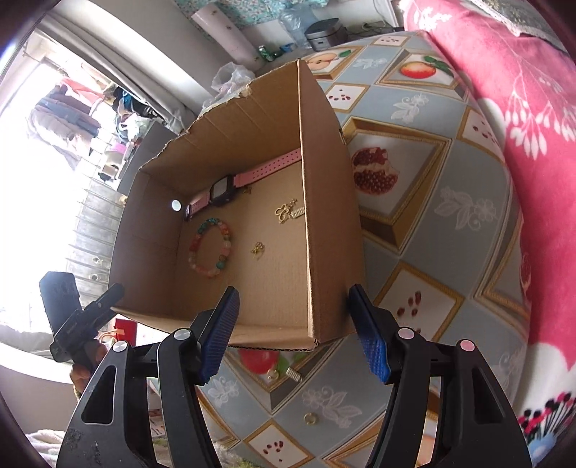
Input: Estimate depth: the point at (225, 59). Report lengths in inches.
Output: The point at (225, 59) sits about 55.3 inches away.
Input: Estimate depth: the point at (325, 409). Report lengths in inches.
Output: The point at (325, 409) sits about 6.3 inches away.
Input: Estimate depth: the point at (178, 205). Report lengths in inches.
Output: The point at (178, 205) sits about 13.6 inches away.
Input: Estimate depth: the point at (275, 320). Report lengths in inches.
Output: The point at (275, 320) sits about 8.3 inches away.
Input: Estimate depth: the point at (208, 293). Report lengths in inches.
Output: The point at (208, 293) sits about 10.5 inches away.
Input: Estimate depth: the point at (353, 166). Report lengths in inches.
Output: The point at (353, 166) sits about 8.8 inches away.
